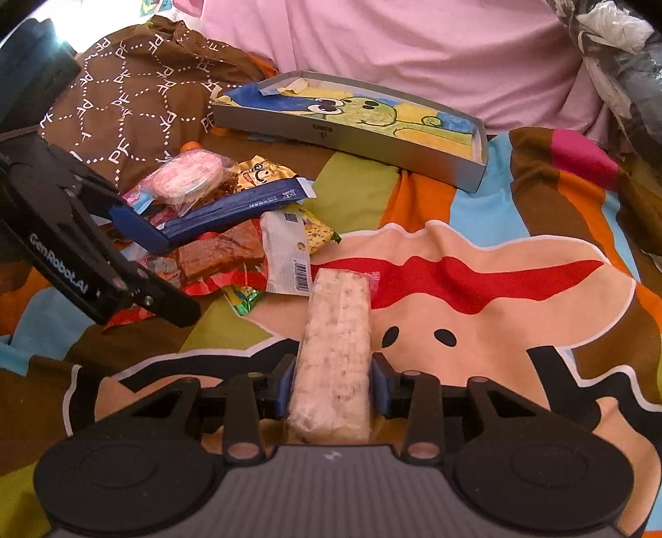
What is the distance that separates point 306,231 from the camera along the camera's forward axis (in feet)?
0.799

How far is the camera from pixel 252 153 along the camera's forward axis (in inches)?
13.30

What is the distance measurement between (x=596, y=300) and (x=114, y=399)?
29.3 centimetres

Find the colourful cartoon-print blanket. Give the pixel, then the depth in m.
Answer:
(475, 331), 0.171 m

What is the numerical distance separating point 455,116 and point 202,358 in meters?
0.516

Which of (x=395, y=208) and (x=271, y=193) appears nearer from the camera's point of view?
(x=271, y=193)

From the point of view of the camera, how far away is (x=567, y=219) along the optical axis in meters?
0.216

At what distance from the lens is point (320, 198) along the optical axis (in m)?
0.285

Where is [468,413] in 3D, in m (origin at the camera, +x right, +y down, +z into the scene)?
(0.039, 0.036, 0.077)

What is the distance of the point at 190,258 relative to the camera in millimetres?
192

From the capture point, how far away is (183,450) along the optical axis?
51 mm

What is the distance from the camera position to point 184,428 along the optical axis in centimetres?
6.0

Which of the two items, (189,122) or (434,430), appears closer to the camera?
(434,430)

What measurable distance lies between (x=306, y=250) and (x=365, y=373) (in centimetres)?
13.8

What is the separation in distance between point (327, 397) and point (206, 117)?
0.419m

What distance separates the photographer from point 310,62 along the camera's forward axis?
1.517 feet

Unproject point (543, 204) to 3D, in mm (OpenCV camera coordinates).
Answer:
(210, -84, 248)

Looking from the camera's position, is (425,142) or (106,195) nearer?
(106,195)
